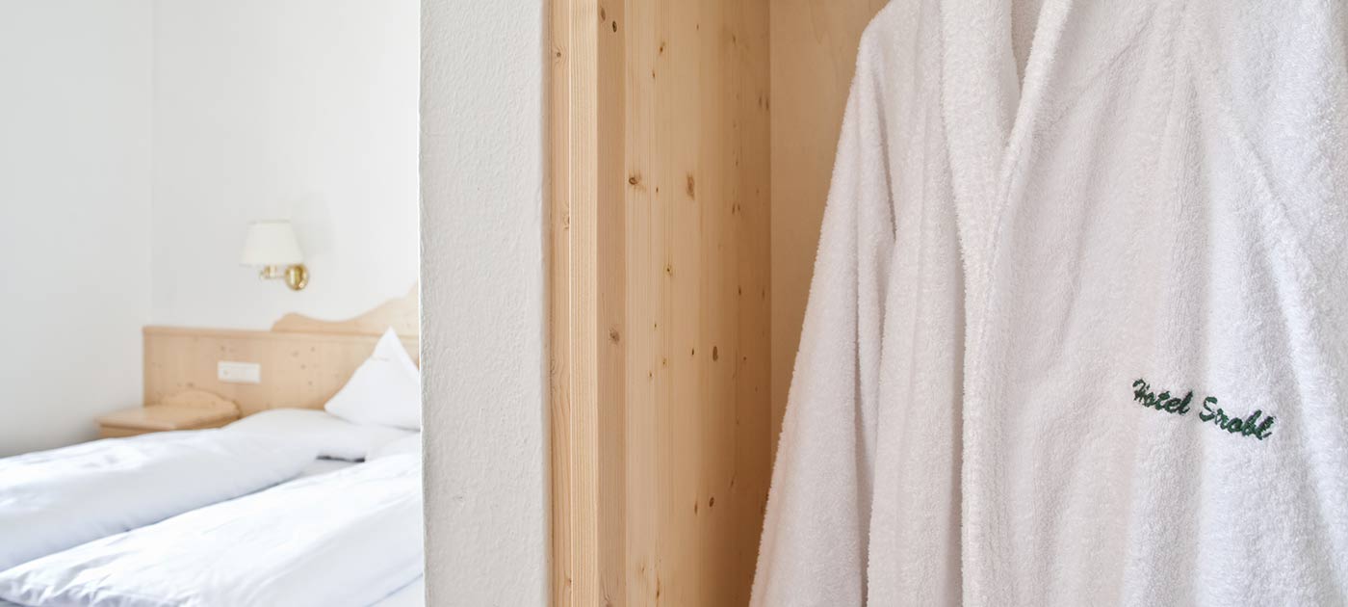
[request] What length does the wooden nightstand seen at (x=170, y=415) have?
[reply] 0.52 m.
